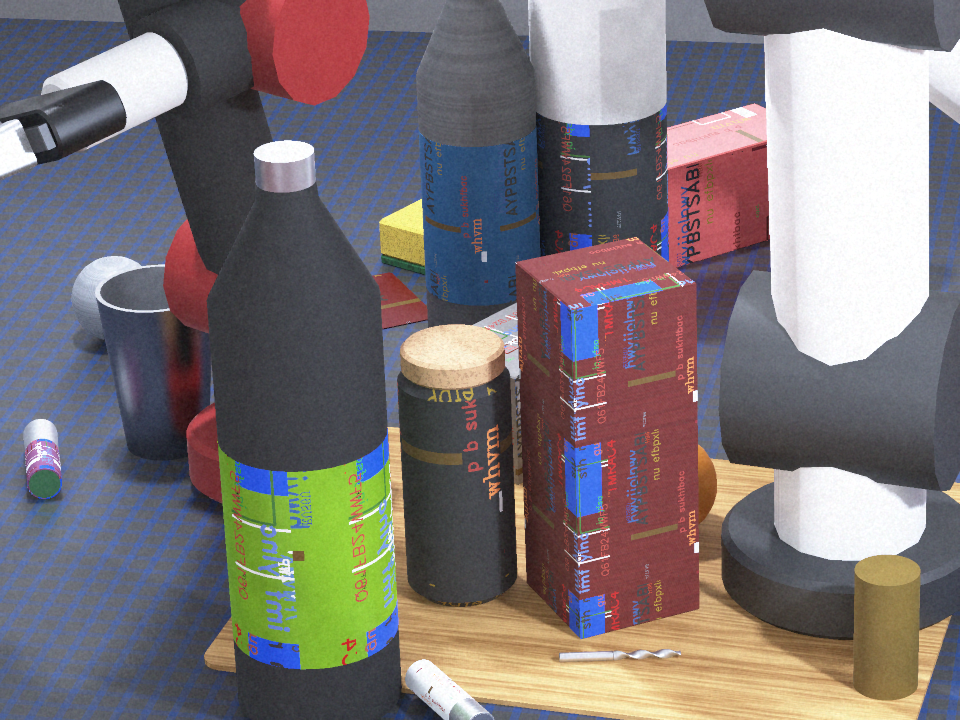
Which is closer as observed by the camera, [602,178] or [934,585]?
[934,585]

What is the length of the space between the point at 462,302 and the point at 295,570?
47.6 cm

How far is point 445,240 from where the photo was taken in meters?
2.10

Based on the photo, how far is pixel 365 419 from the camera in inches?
64.97

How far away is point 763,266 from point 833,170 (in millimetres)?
577

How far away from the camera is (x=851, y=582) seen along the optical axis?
1.76m

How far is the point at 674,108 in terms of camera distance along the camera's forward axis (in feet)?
8.33

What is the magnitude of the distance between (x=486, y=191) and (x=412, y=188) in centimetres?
33.4

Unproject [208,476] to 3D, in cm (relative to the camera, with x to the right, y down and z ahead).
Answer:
(-16.2, 7.0, 194.7)

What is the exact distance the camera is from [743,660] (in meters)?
1.76

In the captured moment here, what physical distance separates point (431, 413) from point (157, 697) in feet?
0.70

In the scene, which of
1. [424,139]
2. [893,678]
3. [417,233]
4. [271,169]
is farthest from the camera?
[417,233]

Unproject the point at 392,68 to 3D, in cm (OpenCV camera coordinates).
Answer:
(-7.1, -23.7, 264.5)

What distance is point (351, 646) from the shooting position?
1693 millimetres

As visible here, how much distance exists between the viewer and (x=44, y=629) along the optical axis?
5.999 feet

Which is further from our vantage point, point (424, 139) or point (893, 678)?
point (424, 139)

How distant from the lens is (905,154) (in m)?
1.68
